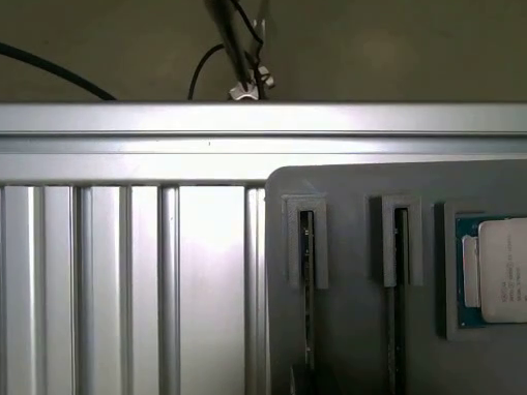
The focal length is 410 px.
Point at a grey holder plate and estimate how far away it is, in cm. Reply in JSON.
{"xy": [352, 314], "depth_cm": 17.5}
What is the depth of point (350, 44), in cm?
101.9
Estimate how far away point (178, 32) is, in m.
1.015
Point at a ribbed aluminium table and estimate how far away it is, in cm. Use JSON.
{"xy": [105, 304], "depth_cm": 18.6}
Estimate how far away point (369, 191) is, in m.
0.174
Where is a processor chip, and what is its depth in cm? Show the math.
Pixel: (524, 266)
Edges: (526, 217), (526, 322)
Apparent size = 322 - 217 = 105 px
Actual size ~ 4.2 cm
Distance = focal length * actual size / apparent size = 410 * 4.2 / 105 = 16.4 cm
